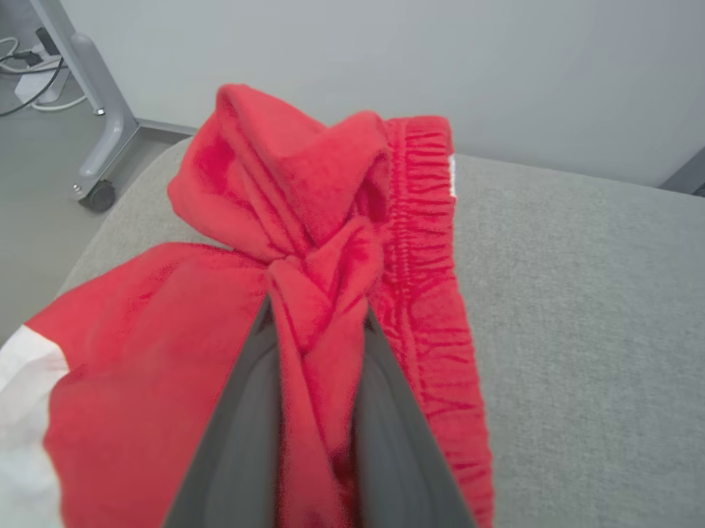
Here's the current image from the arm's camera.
Question: distance from camera to the grey frame leg @ (x=117, y=128)? I need it in inches. A rough figure will do. Tell me briefly.
Answer: About 26 inches.

Question: In this picture, how far from the camera is the spot at (x=638, y=101)? I need it in inches. A rough figure will do. Tell me briefly.
Answer: About 18 inches.

Question: closer one? the grey fabric tabletop @ (x=626, y=331) / the spot at (x=329, y=22)
Tell me briefly.
Answer: The grey fabric tabletop @ (x=626, y=331) is nearer.

Question: dist the grey frame leg @ (x=117, y=128) to the grey fabric tabletop @ (x=626, y=331)? I need it in inches. A rough figure will do. Tell me briefly.
Answer: Roughly 32 inches in a straight line.

Question: the camera and the spot at (x=559, y=339) less than 14 inches apart?
Answer: yes

